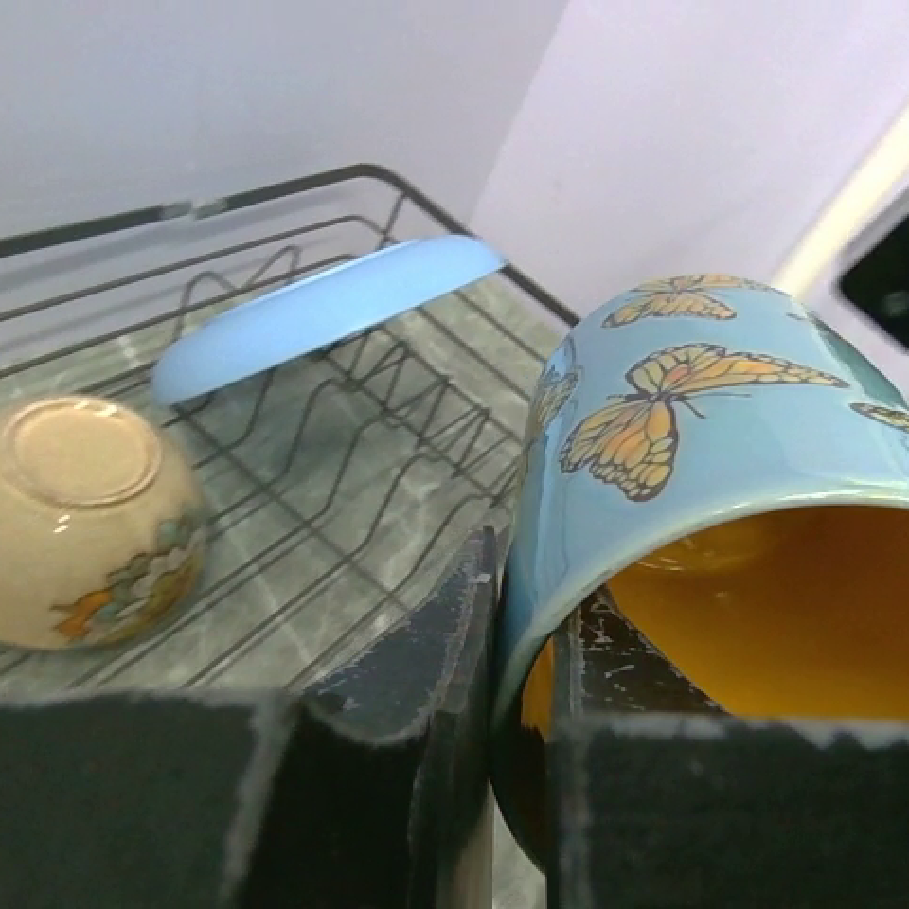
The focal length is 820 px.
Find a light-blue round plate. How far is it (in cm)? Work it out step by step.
Position in the image: (330, 313)
Edge pixels: (151, 378), (486, 242)
Size in pixels = sqrt((486 - 151)^2 + (378 - 242)^2) = 362 px
True size ≈ 17.6 cm
Distance = focal length * true size / size in pixels = 820 * 17.6 / 362 = 39.9 cm
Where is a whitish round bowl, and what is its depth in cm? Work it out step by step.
Position in the image: (53, 521)
Edge pixels: (56, 394), (56, 650)
Size in pixels = 650 - 394 = 256 px
True size ≈ 10.4 cm
Distance = focal length * true size / size in pixels = 820 * 10.4 / 256 = 33.3 cm
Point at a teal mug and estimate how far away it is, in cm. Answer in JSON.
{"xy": [718, 436], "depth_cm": 10.7}
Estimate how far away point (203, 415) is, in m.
0.48
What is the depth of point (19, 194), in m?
0.39
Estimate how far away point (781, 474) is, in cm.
9.6
